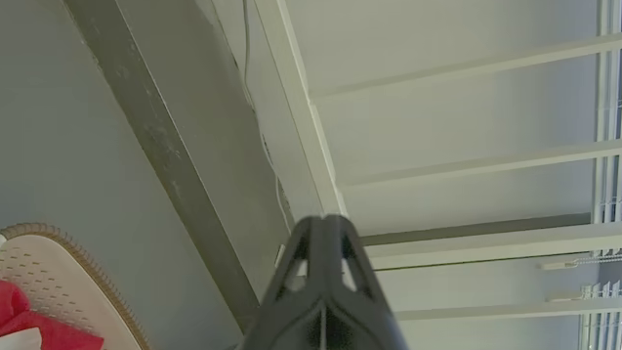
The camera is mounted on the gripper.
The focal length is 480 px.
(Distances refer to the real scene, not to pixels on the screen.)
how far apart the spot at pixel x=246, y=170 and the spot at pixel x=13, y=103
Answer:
Around 495 millimetres.
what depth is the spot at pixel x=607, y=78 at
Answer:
Somewhere near 820 millimetres.
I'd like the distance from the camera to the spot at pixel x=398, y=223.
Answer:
It's 1162 millimetres away.
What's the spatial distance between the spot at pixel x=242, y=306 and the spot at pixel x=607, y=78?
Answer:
Around 790 millimetres.
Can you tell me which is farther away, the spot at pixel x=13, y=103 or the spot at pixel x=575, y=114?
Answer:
The farther one is the spot at pixel x=575, y=114.
